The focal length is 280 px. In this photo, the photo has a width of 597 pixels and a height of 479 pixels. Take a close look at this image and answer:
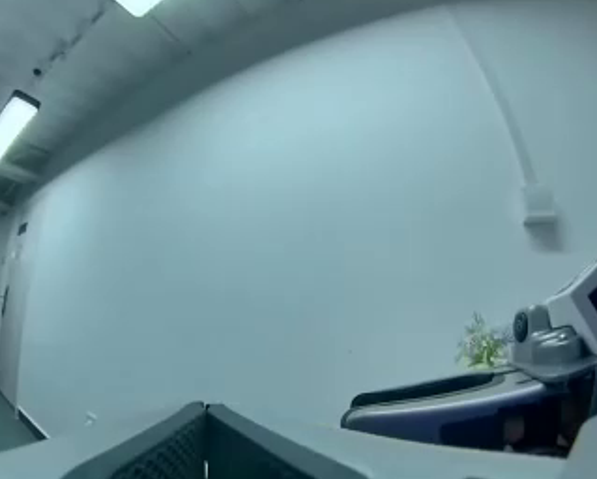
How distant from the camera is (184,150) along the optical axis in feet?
4.066

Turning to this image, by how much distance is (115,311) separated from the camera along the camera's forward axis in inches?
43.99

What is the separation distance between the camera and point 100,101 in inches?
65.64

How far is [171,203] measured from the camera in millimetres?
1173

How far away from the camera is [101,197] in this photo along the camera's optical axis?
1.427 meters

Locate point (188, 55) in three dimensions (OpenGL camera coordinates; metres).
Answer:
(-0.590, 1.152, -1.499)

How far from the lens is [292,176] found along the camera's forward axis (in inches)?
38.94

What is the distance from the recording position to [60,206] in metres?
1.646

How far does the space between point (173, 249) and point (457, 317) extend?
100.8cm

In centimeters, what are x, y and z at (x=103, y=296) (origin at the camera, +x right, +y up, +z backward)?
(-96.8, -28.4, -117.6)

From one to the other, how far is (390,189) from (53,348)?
199.2cm

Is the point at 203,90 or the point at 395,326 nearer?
the point at 395,326

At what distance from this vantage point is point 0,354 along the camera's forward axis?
1.542 meters

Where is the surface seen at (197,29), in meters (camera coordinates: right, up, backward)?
(-0.473, 1.205, -1.349)

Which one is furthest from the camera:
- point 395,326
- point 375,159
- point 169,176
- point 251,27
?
point 251,27

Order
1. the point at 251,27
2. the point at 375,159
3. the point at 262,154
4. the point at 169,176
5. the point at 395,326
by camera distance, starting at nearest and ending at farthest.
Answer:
the point at 395,326, the point at 375,159, the point at 262,154, the point at 169,176, the point at 251,27

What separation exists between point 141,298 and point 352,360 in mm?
895

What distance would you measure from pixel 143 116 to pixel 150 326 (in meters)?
1.275

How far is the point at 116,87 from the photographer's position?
5.185 ft

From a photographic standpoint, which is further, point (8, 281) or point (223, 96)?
point (8, 281)

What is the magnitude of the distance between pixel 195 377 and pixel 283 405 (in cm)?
34.4

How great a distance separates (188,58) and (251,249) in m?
1.331

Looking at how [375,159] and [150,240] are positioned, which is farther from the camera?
[150,240]
